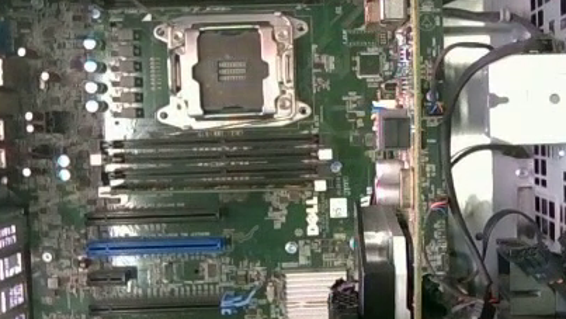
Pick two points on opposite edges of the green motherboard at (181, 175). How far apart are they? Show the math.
Physical span: about 28.2 cm
Endpoints: (19, 182), (437, 166)
Apparent span = sqrt((437 - 19)^2 + (182 - 166)^2) = 418 px
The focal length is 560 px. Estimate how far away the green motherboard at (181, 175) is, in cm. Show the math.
Depth = focal length * physical span / apparent span = 560 * 28.2 / 418 = 37.8 cm
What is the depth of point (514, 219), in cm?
38.7
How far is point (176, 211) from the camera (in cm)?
37.2
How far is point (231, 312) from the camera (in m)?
0.368
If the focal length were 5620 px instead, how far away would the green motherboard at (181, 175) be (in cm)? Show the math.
Depth = focal length * physical span / apparent span = 5620 * 28.2 / 418 = 379.1 cm
